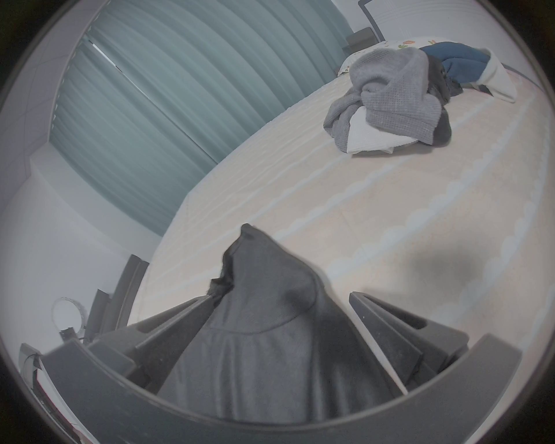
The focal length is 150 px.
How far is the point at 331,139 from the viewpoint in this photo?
274mm

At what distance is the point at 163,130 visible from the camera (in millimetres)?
1102

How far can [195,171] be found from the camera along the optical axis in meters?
1.434

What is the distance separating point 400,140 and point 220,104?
1.420 meters

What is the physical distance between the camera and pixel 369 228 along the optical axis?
132 mm

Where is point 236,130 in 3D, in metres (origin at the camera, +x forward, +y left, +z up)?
(1.185, 0.361, 0.823)

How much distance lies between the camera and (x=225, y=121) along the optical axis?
3.691ft

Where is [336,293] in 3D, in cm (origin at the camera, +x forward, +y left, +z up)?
(11.8, -5.1, -6.2)

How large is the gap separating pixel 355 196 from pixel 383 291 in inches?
4.31

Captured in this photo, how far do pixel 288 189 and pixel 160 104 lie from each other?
5.378ft

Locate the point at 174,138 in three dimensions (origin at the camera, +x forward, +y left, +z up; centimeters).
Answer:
(117.3, 101.5, 82.5)

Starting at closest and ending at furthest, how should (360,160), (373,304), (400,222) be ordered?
(373,304) → (400,222) → (360,160)

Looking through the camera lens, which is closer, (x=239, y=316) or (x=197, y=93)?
(x=239, y=316)

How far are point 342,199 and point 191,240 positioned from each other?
45.4 cm

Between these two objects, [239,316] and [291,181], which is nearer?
[239,316]

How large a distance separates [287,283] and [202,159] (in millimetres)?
1589

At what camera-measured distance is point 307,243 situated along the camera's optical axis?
6.69 inches

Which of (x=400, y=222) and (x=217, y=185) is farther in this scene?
(x=217, y=185)

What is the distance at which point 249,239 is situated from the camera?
22.4 centimetres

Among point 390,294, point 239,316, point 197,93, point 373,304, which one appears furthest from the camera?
point 197,93

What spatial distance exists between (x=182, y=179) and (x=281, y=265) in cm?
179.8

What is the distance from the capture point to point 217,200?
0.510m

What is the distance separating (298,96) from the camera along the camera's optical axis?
102.7 centimetres
